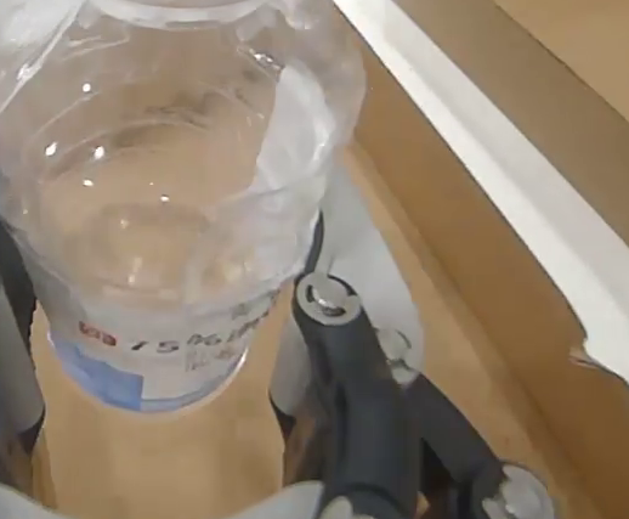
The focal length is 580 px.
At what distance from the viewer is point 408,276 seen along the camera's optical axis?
28.7cm

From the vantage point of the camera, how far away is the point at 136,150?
0.079 metres

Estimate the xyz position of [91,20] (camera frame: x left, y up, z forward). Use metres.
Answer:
(0.029, 0.032, 0.072)

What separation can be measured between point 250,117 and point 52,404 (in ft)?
0.755

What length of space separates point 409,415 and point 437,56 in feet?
0.967

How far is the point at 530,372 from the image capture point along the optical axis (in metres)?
0.254

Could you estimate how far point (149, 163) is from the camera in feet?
0.262

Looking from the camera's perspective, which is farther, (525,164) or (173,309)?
(525,164)

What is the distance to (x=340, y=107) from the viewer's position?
92 millimetres

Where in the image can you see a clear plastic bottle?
[165,142]

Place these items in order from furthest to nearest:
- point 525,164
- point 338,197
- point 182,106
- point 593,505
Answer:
point 525,164, point 593,505, point 338,197, point 182,106

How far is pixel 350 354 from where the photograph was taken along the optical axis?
9.3 cm

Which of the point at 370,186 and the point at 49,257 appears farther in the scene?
the point at 370,186

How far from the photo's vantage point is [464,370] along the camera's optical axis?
270mm

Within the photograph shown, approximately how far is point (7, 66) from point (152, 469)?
212 mm

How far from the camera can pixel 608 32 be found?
344 millimetres

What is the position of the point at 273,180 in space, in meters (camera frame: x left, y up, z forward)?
(0.006, 0.011, 0.087)

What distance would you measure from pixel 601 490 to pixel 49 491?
0.207 m
